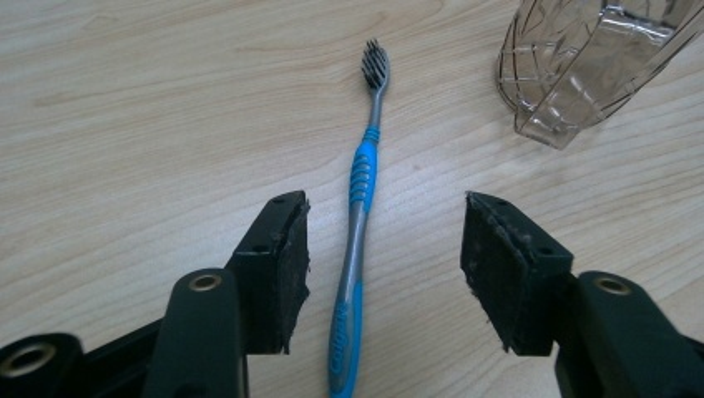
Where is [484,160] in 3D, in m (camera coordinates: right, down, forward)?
(0.069, -0.021, 0.188)

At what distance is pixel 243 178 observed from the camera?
7.23 inches

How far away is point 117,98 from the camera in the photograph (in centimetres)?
20.6

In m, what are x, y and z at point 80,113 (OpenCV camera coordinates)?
(-0.153, -0.048, 0.201)

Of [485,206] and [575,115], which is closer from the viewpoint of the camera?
[485,206]

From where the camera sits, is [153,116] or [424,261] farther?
[153,116]

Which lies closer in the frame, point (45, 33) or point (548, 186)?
point (548, 186)

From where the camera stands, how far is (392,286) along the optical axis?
16.0 cm

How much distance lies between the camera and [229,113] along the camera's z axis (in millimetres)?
201

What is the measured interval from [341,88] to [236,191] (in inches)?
3.31

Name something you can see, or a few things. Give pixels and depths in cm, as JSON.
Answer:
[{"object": "toothbrush", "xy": [357, 216], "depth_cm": 16.3}, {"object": "mug", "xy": [585, 63], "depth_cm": 12.4}]

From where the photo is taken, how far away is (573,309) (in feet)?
0.224

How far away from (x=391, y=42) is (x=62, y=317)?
8.78 inches

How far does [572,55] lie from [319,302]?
143 mm

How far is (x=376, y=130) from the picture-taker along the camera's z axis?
0.616ft

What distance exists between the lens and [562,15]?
14.3cm

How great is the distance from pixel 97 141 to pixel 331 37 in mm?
147

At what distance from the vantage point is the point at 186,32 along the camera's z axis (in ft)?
0.751
